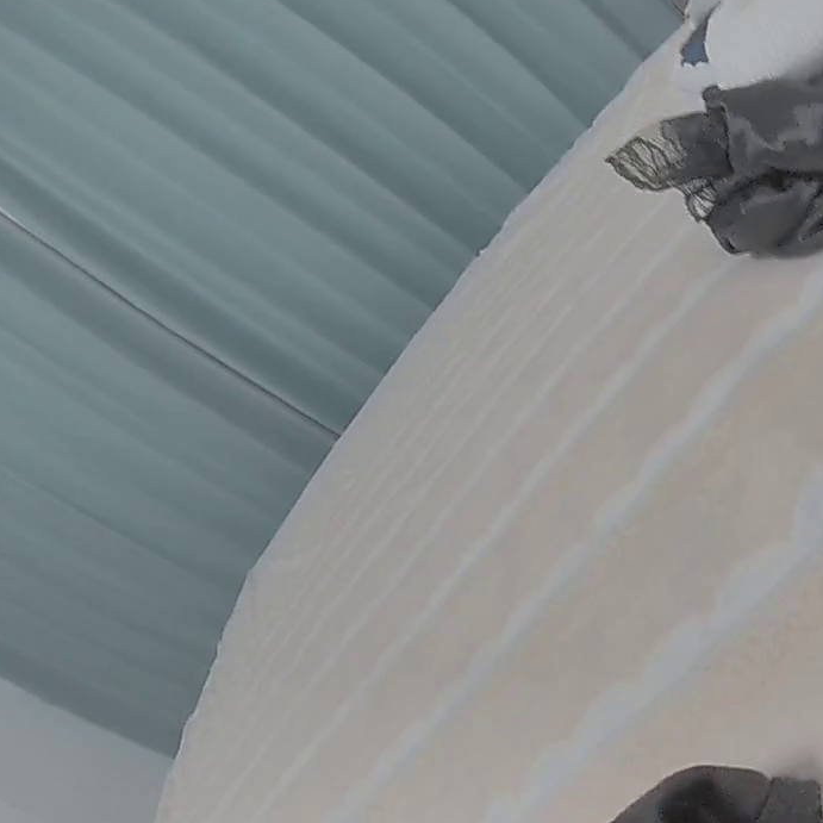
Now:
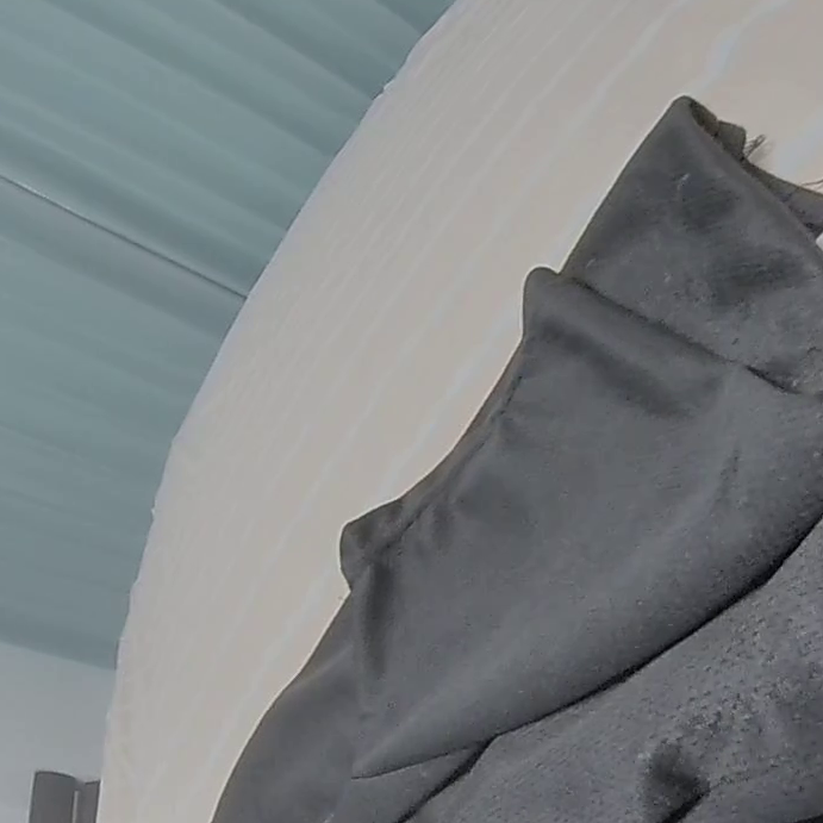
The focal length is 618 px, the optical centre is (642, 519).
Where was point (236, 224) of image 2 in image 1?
[330, 359]
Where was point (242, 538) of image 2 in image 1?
[256, 805]
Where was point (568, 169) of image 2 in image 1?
[593, 611]
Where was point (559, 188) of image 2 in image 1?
[578, 640]
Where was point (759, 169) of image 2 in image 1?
out of view
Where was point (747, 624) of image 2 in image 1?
out of view
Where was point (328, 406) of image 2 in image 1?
[337, 729]
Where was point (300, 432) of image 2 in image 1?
[314, 730]
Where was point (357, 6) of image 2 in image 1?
[461, 156]
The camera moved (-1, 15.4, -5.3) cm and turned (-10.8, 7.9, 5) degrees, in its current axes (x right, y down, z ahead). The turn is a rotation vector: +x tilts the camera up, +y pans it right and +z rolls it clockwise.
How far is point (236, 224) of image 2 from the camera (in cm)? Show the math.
Same point in image 1: (330, 359)
Lens distortion: too large to triangulate
Depth by eye: about 125.0 cm
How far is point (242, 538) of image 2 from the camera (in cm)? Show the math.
Same point in image 1: (256, 805)
Lens distortion: too large to triangulate
Depth by eye: about 44.4 cm
